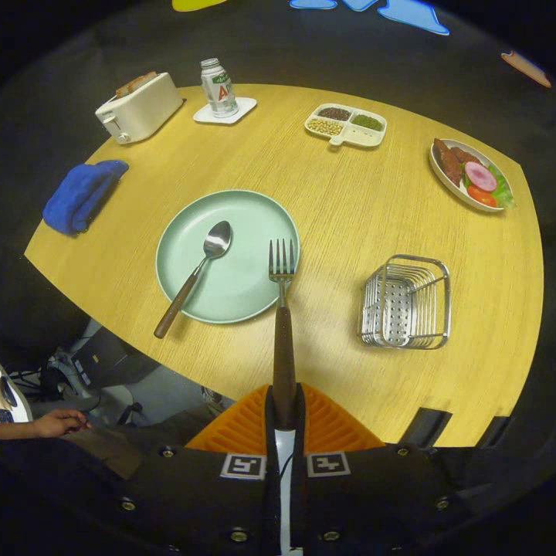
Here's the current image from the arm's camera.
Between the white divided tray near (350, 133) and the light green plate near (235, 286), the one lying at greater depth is the white divided tray.
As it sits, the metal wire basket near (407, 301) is 3 inches tall.
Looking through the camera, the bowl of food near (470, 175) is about 13 inches away.
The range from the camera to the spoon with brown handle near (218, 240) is 14 inches.
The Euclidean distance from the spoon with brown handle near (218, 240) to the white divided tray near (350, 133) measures 14 inches.
